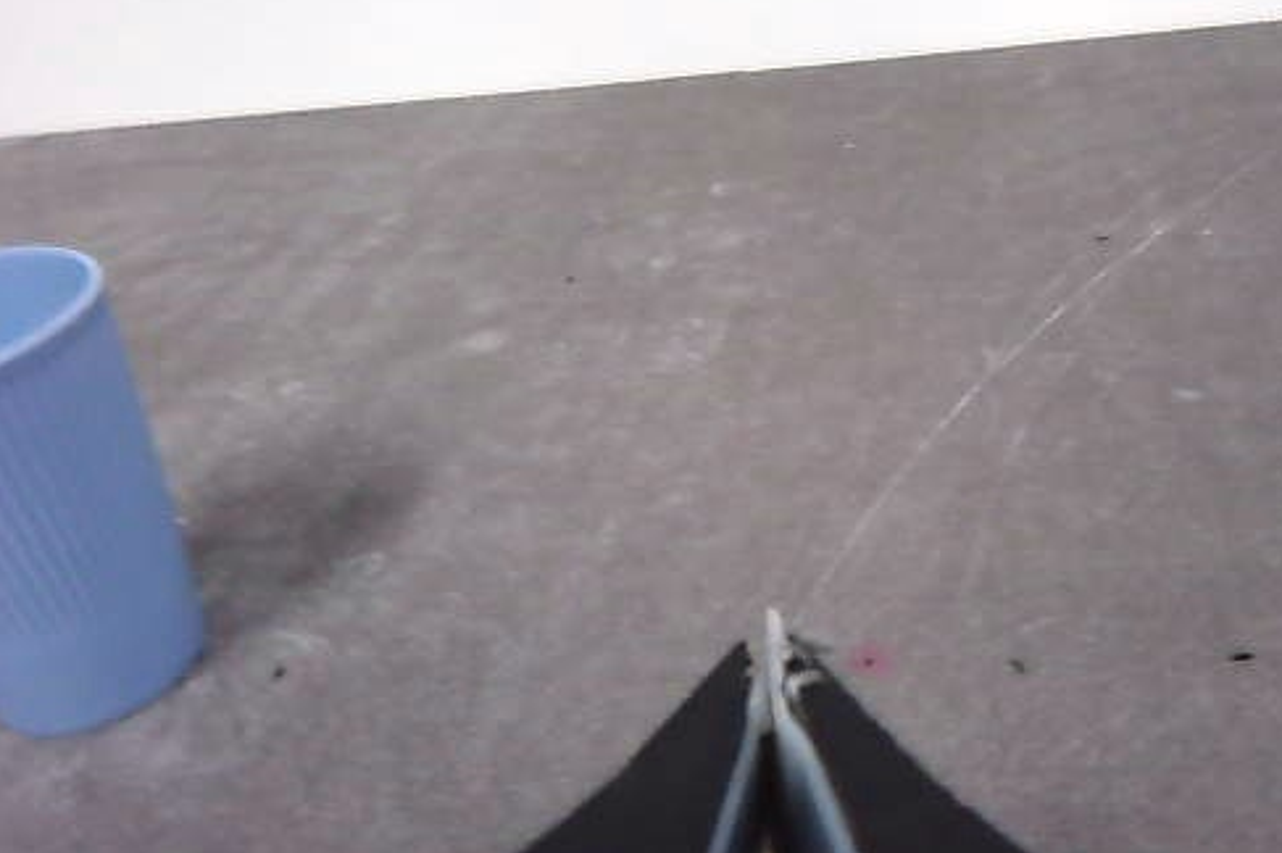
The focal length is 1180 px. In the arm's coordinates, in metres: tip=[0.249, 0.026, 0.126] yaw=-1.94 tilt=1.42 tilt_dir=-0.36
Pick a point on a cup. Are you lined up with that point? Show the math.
Cup: at (25, 493)
Spot straight below the gripper: below the image
Gap right in the image ≈ -0.171 m
Gap up in the image ≈ 0.124 m
Image right, in the arm's axes = (cos(yaw), sin(yaw)) = (cos(-1.94), sin(-1.94)) = (-0.361, -0.933)
Image up, in the arm's axes = (-sin(yaw), cos(yaw)) = (0.933, -0.361)
Move = gap right × image right + gap up × image up = -0.171 × (-0.361, -0.933) + 0.124 × (0.933, -0.361) = (0.177, 0.115) m
Target = tip + move = (0.249, 0.026) + (0.177, 0.115) = (0.426, 0.141) m
Length of the move = √(0.177² + 0.115²) = 0.211 m
Lined up (within 0.02 m)? 0.211 ≥ 0.02, so no
